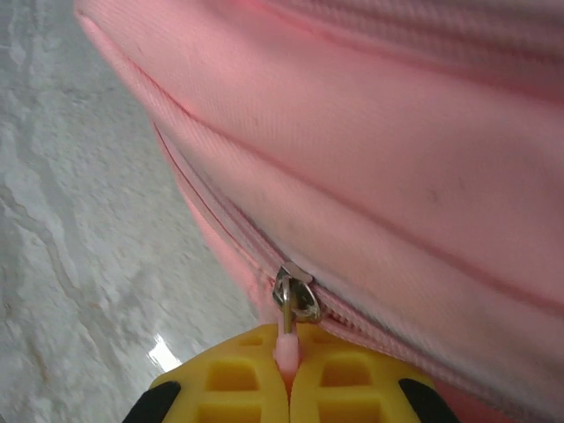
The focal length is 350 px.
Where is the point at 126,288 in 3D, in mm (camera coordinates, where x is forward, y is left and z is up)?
(196, 90, -44)

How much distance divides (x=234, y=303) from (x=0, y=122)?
0.225 m

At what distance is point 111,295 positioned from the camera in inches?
7.71

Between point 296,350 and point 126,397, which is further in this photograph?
point 126,397

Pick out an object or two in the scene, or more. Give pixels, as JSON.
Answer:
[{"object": "student bag", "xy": [397, 132]}]

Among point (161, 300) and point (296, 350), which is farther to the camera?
point (161, 300)

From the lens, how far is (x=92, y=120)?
236mm

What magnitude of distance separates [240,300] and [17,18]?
300 mm

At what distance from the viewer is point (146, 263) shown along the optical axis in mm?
198

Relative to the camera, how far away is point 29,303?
0.666 feet

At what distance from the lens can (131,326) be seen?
188 millimetres

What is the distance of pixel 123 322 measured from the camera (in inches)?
7.48

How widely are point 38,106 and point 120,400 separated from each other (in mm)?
211

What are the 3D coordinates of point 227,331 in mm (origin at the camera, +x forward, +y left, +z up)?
(179, 29, -63)

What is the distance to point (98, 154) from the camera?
0.743 ft

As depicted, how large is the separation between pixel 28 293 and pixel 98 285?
1.83 inches

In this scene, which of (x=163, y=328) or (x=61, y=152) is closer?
(x=163, y=328)

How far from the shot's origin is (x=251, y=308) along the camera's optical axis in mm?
180
